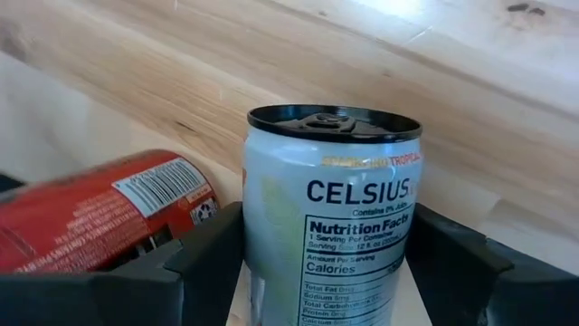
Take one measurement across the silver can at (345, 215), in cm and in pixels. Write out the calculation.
Real size ≈ 5.0 cm
Opposite edges: (243, 215), (413, 215)
Size in the image = 413 - 243 = 170 px
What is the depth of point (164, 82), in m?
0.121
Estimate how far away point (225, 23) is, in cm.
10.7
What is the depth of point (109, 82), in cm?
12.8
